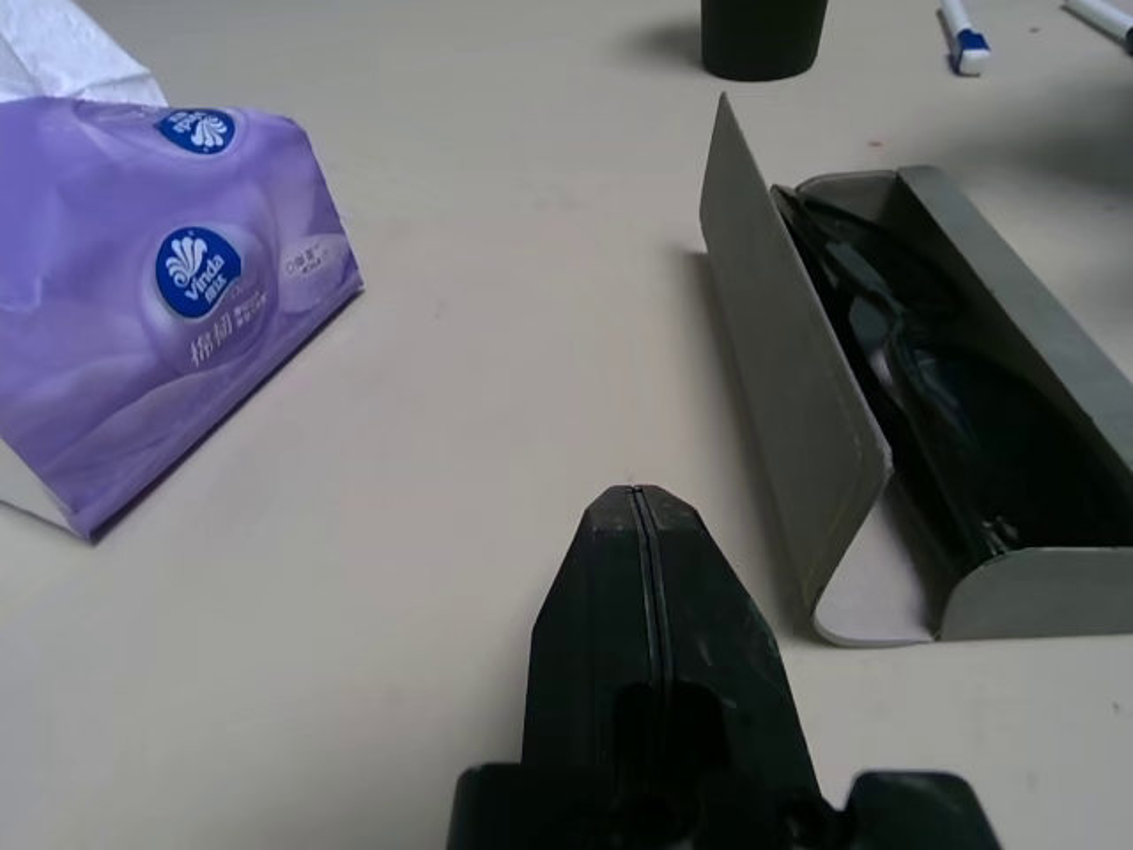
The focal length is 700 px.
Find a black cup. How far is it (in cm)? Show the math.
Location: (753, 39)
Endpoints: (701, 40), (818, 40)
Size in the image = 818 - 701 = 117 px
True size ≈ 5.8 cm
Distance = focal length · true size / size in the image = 700 · 5.8 / 117 = 34.7 cm
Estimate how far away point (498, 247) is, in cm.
25.8
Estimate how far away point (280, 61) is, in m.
0.456
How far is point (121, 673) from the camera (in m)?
0.148
